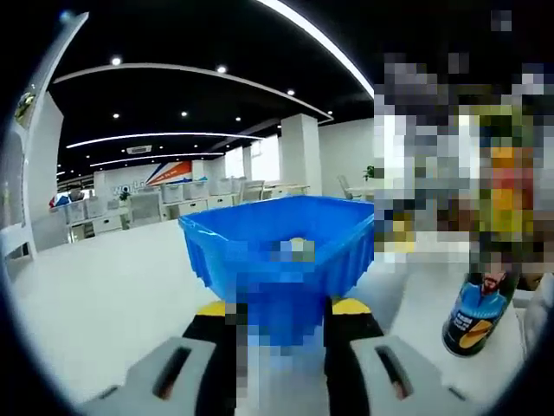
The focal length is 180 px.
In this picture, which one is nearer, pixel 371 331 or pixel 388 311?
pixel 371 331

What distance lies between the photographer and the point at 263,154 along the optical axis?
18.929 ft

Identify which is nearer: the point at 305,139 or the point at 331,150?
the point at 305,139

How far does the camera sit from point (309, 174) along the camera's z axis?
4305mm

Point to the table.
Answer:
(104, 287)

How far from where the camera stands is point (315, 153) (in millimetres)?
4447

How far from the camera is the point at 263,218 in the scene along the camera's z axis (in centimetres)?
26.1

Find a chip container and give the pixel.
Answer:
[474,310]

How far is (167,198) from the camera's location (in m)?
1.902

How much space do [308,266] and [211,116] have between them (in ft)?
16.185

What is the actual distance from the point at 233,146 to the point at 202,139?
117.1cm

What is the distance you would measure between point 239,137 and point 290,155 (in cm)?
226.6

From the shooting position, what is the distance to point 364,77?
212.5 centimetres

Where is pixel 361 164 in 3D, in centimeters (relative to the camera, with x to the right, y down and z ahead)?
(207.1, -124.9, 441.1)

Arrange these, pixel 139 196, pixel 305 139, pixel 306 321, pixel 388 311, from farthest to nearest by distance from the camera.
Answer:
1. pixel 305 139
2. pixel 139 196
3. pixel 388 311
4. pixel 306 321

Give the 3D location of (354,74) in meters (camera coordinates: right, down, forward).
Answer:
(1.097, -2.109, 2.058)

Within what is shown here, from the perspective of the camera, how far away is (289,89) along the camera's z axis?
3.154 meters

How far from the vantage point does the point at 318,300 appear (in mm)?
97

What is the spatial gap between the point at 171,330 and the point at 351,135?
525.3cm
